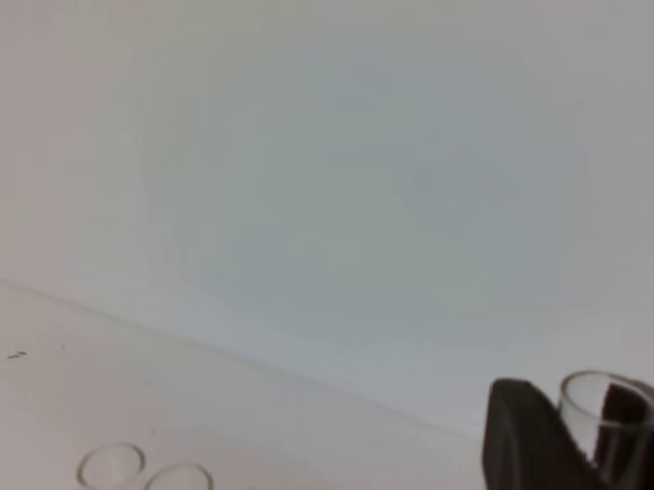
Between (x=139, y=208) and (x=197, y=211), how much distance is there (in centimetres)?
4.4

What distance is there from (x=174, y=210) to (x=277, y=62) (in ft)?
0.397

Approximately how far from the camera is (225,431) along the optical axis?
36.7 centimetres

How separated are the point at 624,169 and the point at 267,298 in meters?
0.216

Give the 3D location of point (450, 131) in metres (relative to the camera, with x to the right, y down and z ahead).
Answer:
(0.069, -0.068, 0.319)

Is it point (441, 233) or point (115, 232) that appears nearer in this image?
point (441, 233)

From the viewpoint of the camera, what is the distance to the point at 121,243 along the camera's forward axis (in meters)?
0.428

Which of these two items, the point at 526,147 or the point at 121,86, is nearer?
the point at 526,147

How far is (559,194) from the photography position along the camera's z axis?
1.019 feet

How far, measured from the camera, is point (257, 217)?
38.1cm

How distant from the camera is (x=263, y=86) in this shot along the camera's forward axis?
346 millimetres

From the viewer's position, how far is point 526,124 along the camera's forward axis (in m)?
0.304

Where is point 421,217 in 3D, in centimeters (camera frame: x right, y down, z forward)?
(5.8, -2.5, 34.2)

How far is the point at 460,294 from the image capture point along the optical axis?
351 mm

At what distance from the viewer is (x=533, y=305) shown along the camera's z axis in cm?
33.8

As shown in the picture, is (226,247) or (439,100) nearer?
(439,100)

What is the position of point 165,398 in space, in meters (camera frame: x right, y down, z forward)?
(-0.093, 0.084, 0.385)

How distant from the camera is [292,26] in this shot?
327 millimetres

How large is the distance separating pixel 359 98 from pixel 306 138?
0.126 ft

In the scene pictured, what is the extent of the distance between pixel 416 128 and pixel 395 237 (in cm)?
6.2

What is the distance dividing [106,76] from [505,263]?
26.0 centimetres
